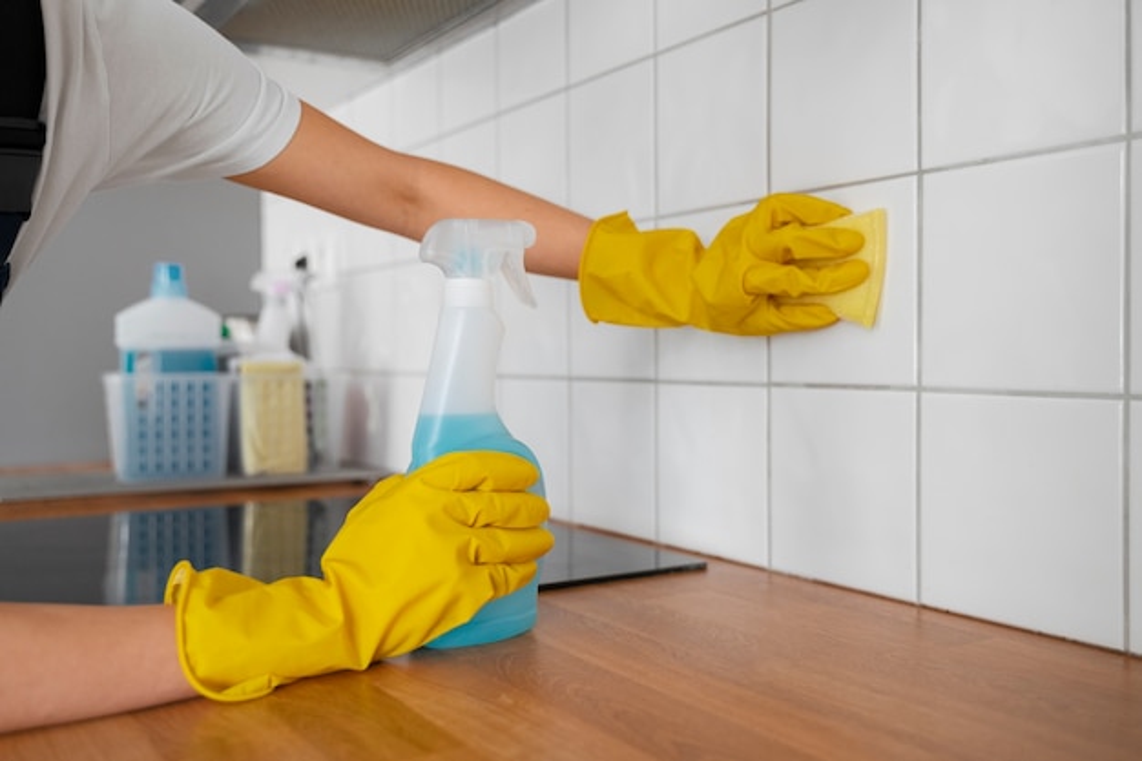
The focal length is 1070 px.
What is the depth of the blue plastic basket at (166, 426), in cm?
160.4
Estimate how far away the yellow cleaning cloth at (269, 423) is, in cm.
165.3
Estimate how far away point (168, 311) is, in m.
1.700
